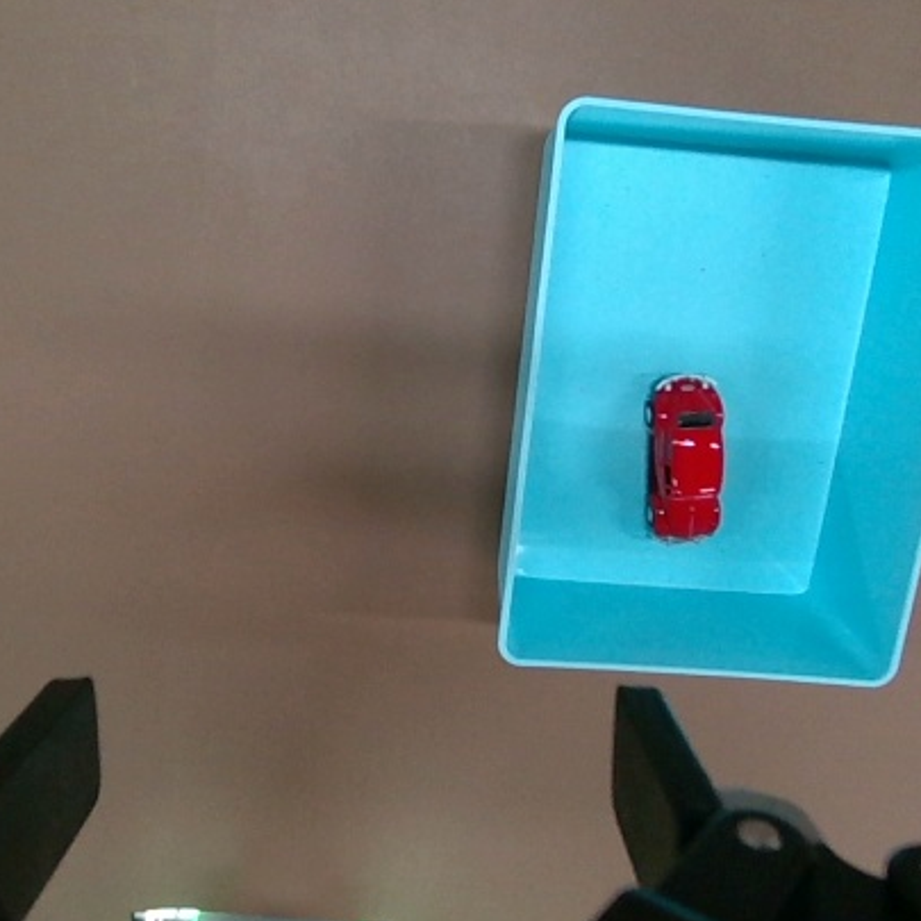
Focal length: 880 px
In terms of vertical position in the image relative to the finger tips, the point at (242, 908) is further down.
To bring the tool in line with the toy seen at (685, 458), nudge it right.
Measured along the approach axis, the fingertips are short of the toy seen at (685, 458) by 376 mm.
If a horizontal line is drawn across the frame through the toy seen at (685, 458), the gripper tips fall below it.
